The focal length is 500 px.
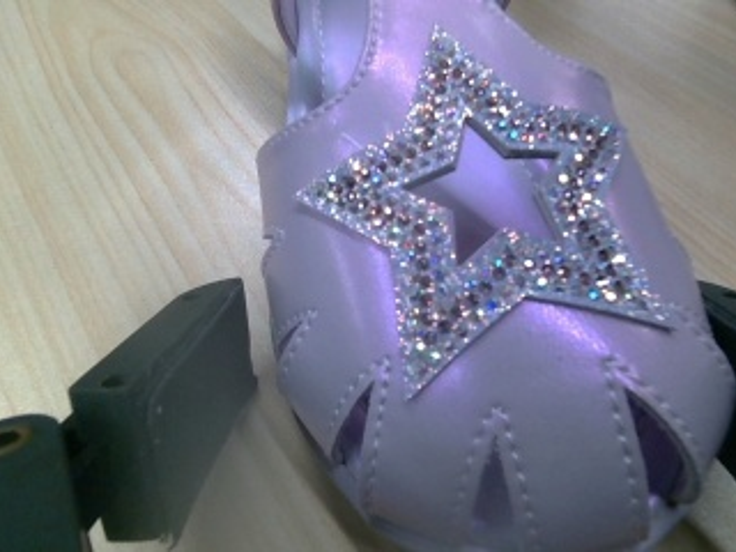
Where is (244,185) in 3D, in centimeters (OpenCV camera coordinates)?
(-3.0, -2.3, 12.8)

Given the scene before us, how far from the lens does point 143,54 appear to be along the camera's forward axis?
0.156 metres

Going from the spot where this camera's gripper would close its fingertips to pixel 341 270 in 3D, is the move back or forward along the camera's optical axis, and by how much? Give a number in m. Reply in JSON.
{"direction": "back", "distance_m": 0.049}

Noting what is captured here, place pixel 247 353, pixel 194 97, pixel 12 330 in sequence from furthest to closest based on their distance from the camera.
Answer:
pixel 194 97, pixel 12 330, pixel 247 353

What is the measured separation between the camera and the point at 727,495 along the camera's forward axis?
83mm

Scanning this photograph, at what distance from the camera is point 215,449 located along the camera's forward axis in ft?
0.261

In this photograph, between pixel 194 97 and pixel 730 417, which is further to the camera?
pixel 194 97

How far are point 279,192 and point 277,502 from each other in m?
0.058

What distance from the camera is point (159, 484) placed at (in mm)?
63

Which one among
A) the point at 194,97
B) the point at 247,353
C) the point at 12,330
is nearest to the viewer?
the point at 247,353

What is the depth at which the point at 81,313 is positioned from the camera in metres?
0.114

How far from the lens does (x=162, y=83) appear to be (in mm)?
149

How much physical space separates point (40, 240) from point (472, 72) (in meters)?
0.110

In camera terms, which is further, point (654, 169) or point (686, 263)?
point (654, 169)

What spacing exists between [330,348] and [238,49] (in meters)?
0.126

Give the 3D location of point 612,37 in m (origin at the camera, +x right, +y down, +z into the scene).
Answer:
(0.075, -0.073, 0.146)

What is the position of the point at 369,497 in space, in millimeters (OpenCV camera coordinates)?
(0, 26, 59)

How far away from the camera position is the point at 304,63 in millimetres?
75

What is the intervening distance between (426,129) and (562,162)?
1.8 centimetres

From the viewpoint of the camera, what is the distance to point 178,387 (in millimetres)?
67

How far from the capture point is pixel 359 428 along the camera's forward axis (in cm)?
6.0

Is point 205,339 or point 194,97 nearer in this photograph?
point 205,339

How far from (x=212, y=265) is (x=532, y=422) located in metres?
0.086

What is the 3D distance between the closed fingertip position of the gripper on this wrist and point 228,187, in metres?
0.062

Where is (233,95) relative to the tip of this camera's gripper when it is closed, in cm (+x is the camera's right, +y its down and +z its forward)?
(-5.6, -5.7, 3.3)

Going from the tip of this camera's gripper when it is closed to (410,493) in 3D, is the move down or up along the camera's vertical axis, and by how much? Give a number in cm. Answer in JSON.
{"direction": "down", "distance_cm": 1.8}
